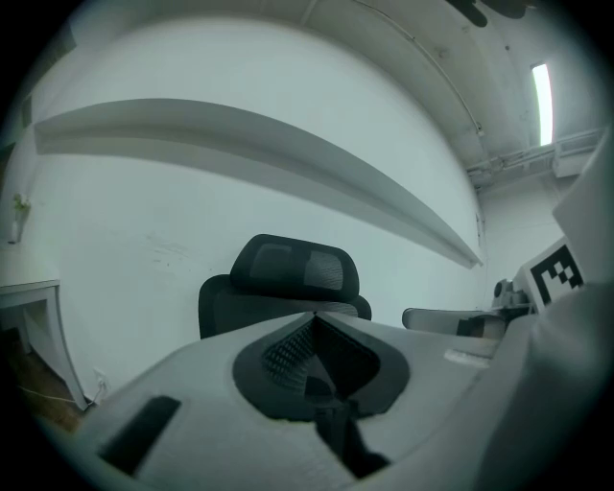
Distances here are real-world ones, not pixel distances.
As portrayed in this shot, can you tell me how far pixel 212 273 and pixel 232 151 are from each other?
0.434 meters

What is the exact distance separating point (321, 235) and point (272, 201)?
0.715 feet

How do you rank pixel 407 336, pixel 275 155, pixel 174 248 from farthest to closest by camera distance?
pixel 275 155 → pixel 174 248 → pixel 407 336

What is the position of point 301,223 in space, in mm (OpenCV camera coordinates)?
(-25, -75, 520)

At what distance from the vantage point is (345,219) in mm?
602

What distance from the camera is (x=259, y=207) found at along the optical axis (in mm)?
467

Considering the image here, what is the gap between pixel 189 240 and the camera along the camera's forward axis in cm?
37.2

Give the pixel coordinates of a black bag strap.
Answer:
(341,436)

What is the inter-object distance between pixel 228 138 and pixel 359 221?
62.9cm

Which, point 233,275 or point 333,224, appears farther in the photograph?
point 333,224

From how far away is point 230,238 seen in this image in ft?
1.390

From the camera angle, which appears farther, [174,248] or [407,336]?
[174,248]

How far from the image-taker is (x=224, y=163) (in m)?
0.428

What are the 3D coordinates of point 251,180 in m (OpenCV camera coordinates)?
(-0.198, -0.223, 0.464)

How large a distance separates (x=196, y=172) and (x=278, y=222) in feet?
1.125

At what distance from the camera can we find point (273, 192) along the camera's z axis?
1.614ft

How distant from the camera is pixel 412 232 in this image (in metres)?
0.798

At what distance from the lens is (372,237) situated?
0.653 m
